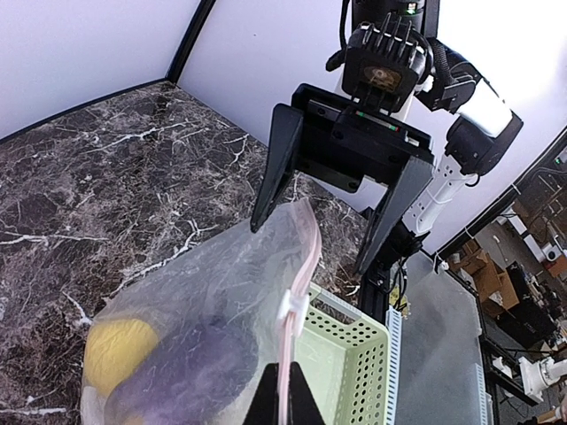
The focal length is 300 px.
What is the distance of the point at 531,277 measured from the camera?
2.770m

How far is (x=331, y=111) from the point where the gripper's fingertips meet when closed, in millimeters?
166

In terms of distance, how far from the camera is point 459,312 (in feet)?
2.537

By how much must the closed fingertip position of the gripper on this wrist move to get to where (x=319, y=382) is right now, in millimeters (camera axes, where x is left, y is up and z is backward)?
(-62, -199, -312)

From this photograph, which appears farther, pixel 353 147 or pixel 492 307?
pixel 492 307

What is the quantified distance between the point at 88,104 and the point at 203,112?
0.306 meters

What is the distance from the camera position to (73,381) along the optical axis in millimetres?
246

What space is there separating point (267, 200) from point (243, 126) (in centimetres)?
73.6

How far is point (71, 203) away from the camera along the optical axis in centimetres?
38.7

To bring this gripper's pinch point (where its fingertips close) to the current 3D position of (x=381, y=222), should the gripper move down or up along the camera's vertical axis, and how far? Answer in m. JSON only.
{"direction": "up", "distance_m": 0.049}

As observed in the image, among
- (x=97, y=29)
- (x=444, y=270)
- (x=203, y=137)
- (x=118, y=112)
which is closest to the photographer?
(x=97, y=29)

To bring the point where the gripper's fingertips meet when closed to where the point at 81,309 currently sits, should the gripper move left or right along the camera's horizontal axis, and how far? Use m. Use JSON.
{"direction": "left", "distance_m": 0.240}

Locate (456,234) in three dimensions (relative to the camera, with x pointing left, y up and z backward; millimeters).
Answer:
(-558, -64, -827)

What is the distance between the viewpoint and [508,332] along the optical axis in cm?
267.6

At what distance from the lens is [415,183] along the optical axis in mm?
172

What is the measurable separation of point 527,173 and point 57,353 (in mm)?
1069

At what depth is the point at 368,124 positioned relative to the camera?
0.613 feet

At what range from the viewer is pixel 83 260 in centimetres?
34.6

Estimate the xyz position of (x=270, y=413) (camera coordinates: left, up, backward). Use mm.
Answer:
(1, -49, -63)

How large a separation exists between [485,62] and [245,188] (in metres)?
0.677

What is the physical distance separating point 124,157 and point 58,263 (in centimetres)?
25.2

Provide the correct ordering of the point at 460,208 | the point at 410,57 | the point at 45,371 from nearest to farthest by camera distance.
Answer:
the point at 410,57, the point at 45,371, the point at 460,208

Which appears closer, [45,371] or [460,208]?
[45,371]

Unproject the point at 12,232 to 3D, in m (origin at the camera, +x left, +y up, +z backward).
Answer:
(0.357, -0.025, -0.303)

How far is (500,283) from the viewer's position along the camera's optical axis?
2626 mm

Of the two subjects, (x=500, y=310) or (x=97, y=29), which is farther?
(x=500, y=310)

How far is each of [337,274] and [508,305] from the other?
10.637 ft
